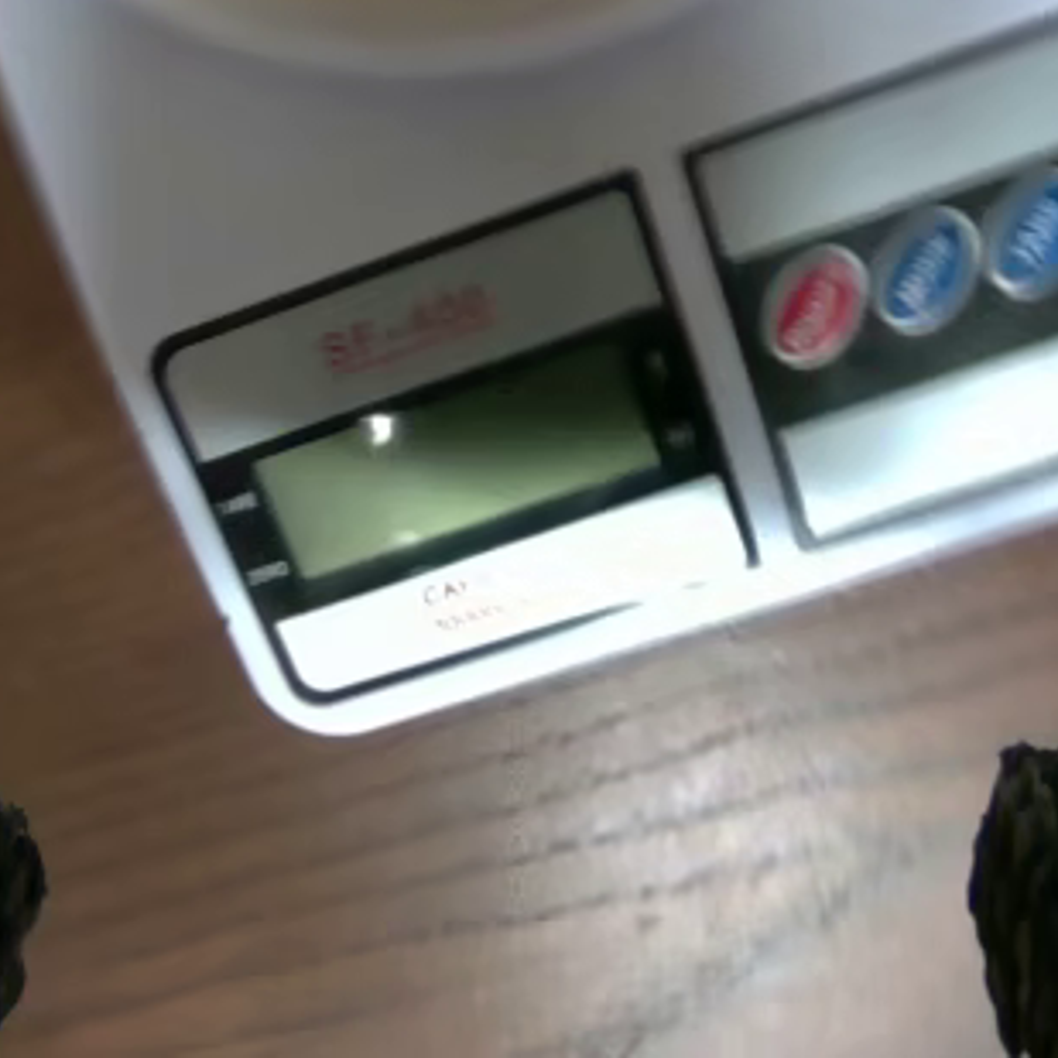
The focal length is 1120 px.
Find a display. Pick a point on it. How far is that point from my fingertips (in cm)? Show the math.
Where the fingertips would meet: pixel (495, 839), depth ≈ 9.5 cm
Display: pixel (433, 470), depth ≈ 14.9 cm
Ahead = object depth − fingertip depth = 14.9 − 9.5 = 5.4 cm
Right of the fingertips ≈ -0.9 cm
Down from the fingertips ≈ -3.0 cm
Distance = √(ahead² + right² + down²) = √(5.4² + (-0.9)² + (-3.0)²) = 6.2 cm
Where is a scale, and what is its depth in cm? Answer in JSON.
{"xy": [628, 333], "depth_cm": 14.3}
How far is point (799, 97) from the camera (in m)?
0.135
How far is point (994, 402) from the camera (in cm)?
14.4
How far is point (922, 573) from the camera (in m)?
0.164
